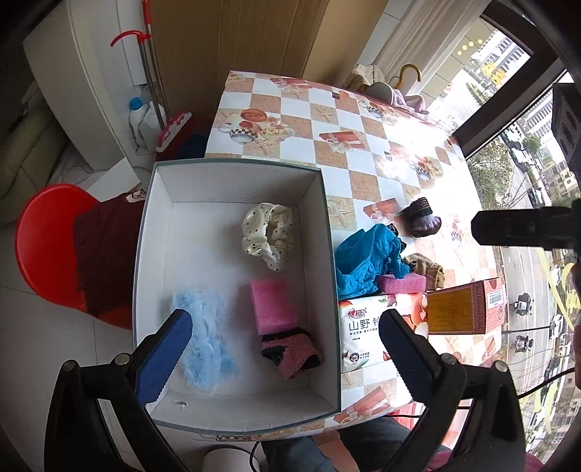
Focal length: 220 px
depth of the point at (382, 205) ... 392 mm.
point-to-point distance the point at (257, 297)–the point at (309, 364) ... 103 mm.
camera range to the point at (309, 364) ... 237 mm.
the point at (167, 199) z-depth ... 280 mm.
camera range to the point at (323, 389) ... 228 mm.
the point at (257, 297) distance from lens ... 265 mm.
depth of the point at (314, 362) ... 235 mm.
